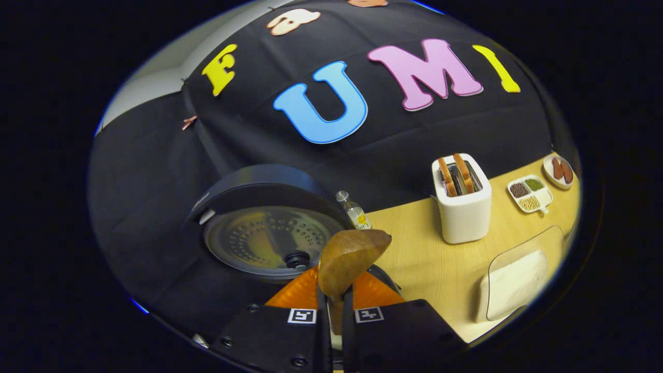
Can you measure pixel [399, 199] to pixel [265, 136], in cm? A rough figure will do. Around 61 cm.
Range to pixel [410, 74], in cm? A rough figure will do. Roughly 37 cm.
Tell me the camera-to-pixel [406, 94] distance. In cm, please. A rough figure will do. Its depth is about 41 cm.
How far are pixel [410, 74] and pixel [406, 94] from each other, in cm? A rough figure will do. I get 9 cm.
